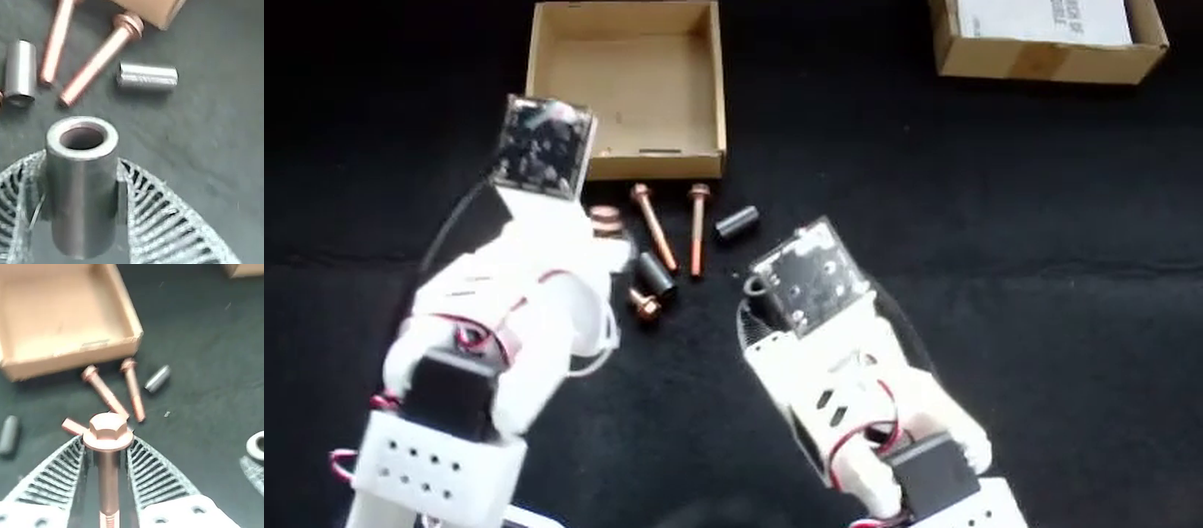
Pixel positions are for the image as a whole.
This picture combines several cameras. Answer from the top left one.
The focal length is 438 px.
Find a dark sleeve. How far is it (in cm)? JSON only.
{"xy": [82, 197], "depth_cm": 11.6}
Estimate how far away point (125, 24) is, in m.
0.30
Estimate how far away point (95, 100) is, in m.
0.28
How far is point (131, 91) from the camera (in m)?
0.29
